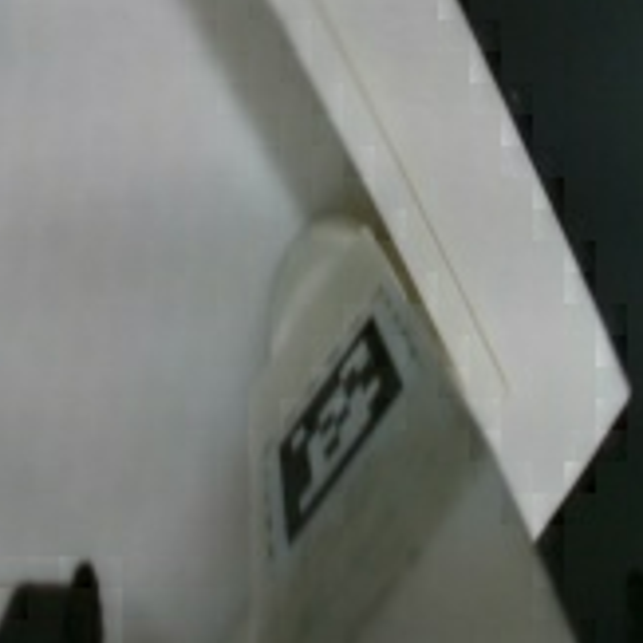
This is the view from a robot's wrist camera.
Q: Is the white tabletop at [69, 258] nearer to the camera than the standing leg at [337, 396], or the other way round?
A: the standing leg
Q: What is the direct line distance between the white tabletop at [69, 258] and point [203, 53]? No need to be exact.
A: 4 centimeters
Q: How far is point [321, 151] from me, looking through this camera? No need to be exact.
A: 15 centimeters
Q: Let me know the depth of point [84, 483]. No need to be exact.
A: 16 centimeters
Q: What is the depth value of point [384, 538]? No need to be exact.
A: 7 centimeters
Q: Which lies at the greater depth: point [353, 542] or point [80, 349]?
A: point [80, 349]
Q: depth from camera for point [443, 230]
No need to be exact.
A: 13 centimeters
Q: Can you tell how far point [203, 53] is from the camera? No need to be exact.
A: 15 centimeters
